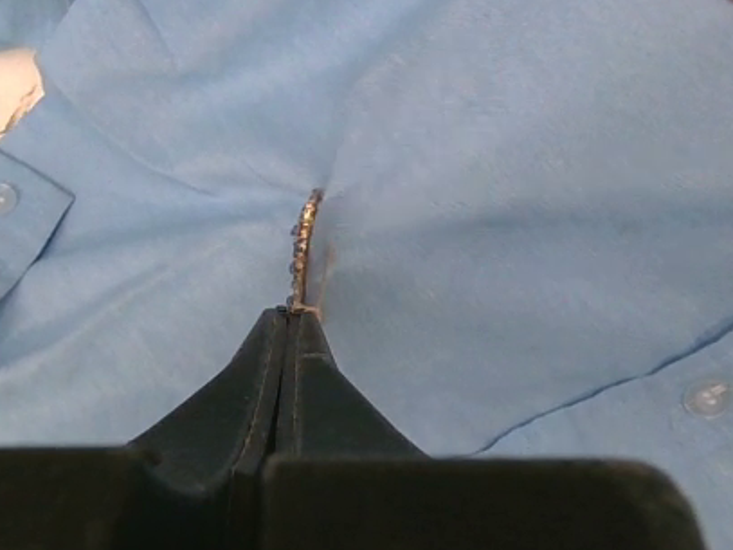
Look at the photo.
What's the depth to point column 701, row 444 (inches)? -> 8 inches
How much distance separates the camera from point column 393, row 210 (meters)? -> 0.20 meters
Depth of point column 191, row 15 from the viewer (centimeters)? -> 19 centimeters
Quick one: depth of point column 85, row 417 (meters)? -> 0.21 meters
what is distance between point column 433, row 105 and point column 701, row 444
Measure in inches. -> 5 inches
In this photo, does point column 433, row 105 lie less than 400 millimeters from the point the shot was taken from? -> yes
